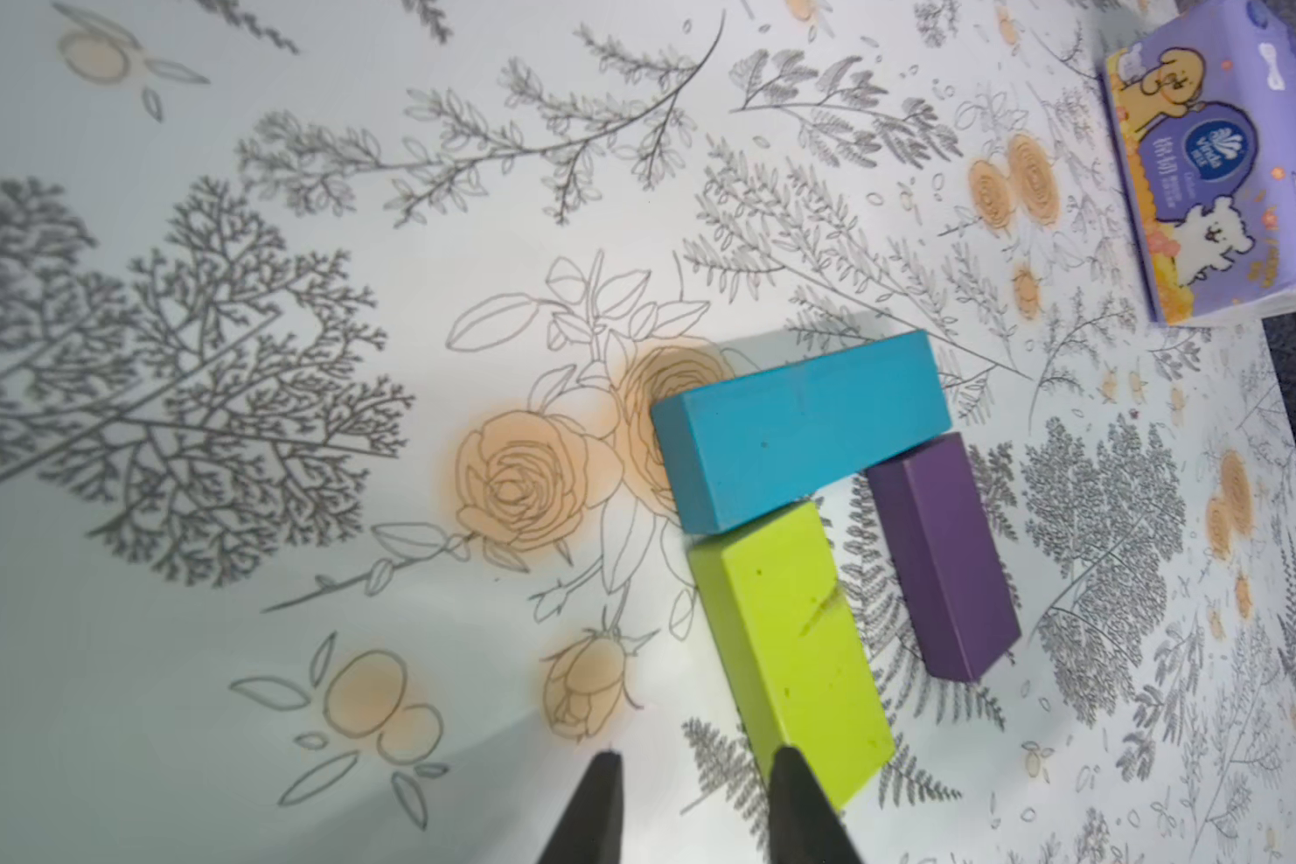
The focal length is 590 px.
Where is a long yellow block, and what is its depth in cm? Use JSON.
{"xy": [780, 619], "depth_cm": 12.8}
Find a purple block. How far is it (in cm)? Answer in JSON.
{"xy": [926, 492], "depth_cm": 16.1}
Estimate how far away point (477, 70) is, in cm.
12.4
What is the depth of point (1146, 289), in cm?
30.5
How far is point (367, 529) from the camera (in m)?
0.101
